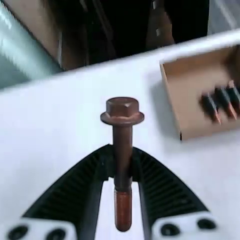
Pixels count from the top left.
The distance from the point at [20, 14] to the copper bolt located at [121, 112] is 42.9 in.
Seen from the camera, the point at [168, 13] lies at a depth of 35.3 in.
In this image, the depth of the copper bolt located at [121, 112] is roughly 4.4 in.
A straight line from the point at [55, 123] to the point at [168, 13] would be 27.1 in long.
